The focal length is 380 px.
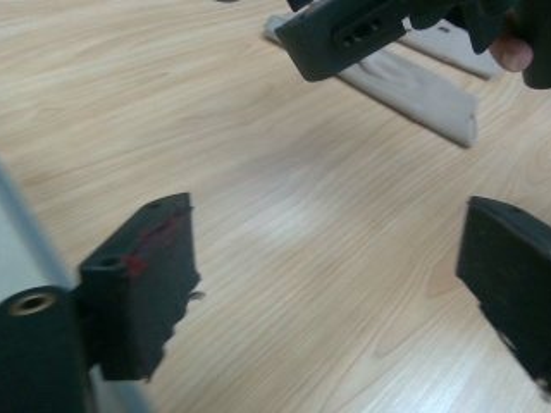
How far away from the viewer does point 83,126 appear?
28.5cm

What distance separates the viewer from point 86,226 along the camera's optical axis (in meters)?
0.237

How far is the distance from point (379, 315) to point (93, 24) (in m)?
0.365

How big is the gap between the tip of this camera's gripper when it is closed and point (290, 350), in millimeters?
122

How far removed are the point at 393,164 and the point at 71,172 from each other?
246 mm

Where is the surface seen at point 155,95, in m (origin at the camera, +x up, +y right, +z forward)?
(0.093, -0.100, 0.318)

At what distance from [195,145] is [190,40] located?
0.145 metres

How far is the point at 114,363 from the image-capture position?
68 mm

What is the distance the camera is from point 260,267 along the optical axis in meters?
0.238

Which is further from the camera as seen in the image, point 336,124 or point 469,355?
point 336,124

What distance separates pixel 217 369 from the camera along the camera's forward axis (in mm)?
199

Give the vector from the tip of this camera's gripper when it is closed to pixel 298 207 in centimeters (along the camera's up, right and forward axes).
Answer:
(0.7, 0.2, 15.8)

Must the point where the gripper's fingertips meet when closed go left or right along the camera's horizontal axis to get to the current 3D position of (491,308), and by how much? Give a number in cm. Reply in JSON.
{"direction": "right", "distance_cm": 3.5}

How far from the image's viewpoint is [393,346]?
0.722 ft

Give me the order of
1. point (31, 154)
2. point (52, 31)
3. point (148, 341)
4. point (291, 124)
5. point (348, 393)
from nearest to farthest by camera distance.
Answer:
point (148, 341)
point (348, 393)
point (31, 154)
point (291, 124)
point (52, 31)

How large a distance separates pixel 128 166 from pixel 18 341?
22.9 cm

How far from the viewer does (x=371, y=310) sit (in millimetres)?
232

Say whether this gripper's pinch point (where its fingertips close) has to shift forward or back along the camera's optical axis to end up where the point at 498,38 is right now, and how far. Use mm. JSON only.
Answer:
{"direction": "forward", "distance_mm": 36}

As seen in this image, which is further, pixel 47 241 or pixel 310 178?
pixel 310 178

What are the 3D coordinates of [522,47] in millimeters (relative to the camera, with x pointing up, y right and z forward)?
(64, 99, 145)

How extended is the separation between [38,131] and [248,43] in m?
0.214

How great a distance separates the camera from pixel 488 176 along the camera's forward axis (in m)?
0.326

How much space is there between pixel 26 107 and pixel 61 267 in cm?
14.4

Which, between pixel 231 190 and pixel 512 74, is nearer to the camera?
pixel 231 190

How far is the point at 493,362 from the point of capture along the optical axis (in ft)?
0.734

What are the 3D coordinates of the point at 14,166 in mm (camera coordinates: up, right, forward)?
(27, -173, 254)

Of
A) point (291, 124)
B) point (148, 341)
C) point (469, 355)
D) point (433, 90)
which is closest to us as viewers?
point (148, 341)
